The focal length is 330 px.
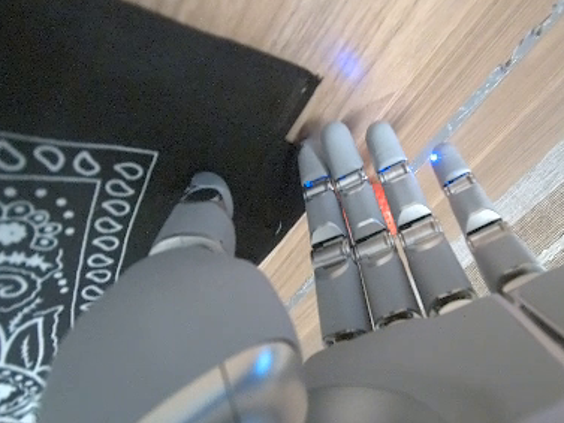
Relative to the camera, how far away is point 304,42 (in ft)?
0.438

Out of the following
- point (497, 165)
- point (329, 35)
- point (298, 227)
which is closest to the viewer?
point (329, 35)

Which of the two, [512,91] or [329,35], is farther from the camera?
[512,91]

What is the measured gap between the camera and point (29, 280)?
0.146 metres

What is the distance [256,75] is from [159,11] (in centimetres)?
3.5

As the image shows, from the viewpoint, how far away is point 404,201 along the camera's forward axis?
0.407ft

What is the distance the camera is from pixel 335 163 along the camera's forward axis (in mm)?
140

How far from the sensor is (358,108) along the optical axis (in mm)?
174

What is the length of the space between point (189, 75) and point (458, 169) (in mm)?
104

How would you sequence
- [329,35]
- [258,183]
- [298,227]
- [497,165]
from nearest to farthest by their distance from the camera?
1. [329,35]
2. [258,183]
3. [298,227]
4. [497,165]

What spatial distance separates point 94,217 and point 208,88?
0.063m

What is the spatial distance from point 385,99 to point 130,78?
0.123 metres

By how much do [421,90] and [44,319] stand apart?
0.699ft

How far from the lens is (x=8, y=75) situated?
3.95 inches

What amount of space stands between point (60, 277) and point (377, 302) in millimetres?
130

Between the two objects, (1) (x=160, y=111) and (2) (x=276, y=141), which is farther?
(2) (x=276, y=141)

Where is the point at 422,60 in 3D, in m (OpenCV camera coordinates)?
(0.075, -0.073, 0.171)

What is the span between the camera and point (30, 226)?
13.1cm

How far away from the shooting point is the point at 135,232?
153mm

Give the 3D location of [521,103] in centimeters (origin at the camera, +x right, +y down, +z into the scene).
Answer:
(20.7, -8.6, 26.4)

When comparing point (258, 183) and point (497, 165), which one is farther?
point (497, 165)

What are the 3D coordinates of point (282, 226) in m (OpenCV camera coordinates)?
(0.001, 0.009, 0.200)

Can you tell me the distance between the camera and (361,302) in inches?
4.37
